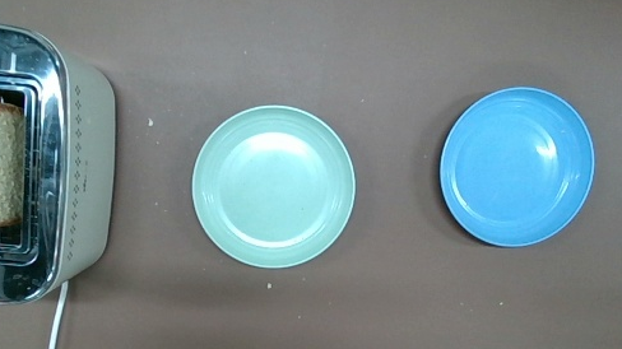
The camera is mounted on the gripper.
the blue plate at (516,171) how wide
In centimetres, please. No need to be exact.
Best guess: 19 centimetres.
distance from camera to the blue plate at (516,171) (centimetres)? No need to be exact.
That's 63 centimetres.
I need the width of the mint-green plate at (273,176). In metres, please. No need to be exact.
0.20 metres, roughly.
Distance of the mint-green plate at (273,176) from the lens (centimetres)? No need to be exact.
The camera is 62 centimetres from the mint-green plate at (273,176).
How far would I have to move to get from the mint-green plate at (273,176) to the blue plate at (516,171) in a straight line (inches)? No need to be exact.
About 12 inches apart.
